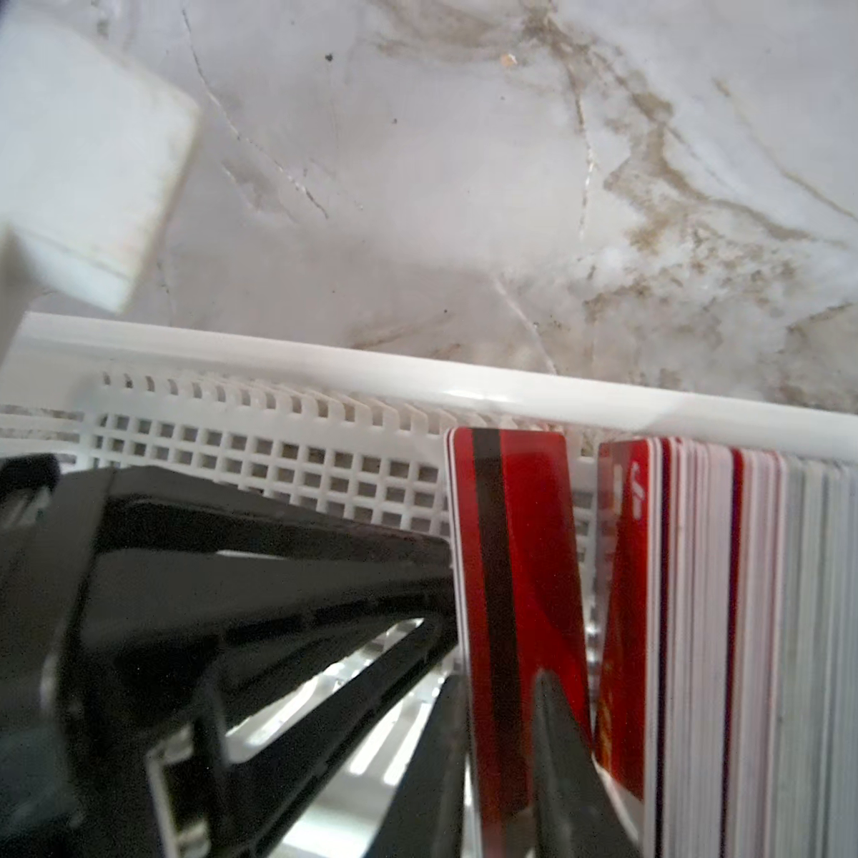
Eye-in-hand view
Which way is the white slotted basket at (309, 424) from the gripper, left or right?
left
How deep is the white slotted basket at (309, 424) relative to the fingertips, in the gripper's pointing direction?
0.079m
